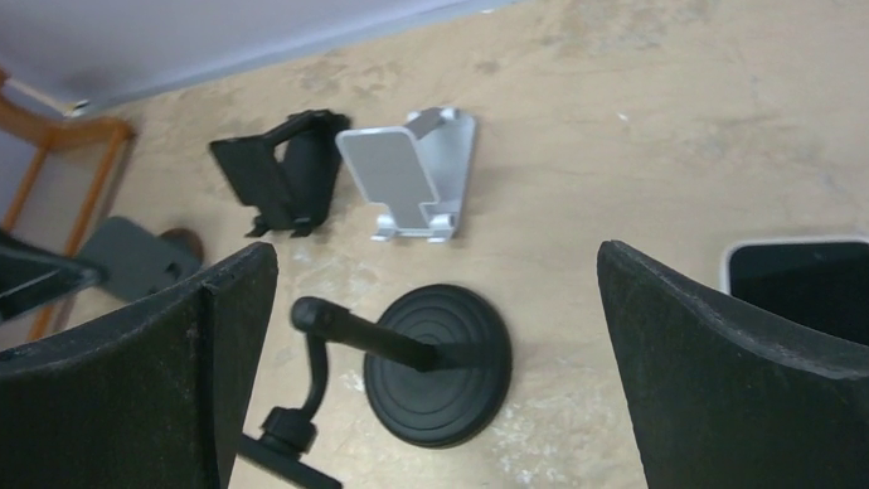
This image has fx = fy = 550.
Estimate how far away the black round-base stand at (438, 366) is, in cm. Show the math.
True span ≈ 10.9 cm
Edge pixels: (413, 444), (465, 288)
Apparent span = √((465 − 413)² + (444 − 288)²) = 164 px
Depth = focal length × true span ÷ apparent span = 550 × 10.9 ÷ 164 = 36.6 cm
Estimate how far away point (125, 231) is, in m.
0.529
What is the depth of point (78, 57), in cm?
71.0
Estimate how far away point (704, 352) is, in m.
0.090
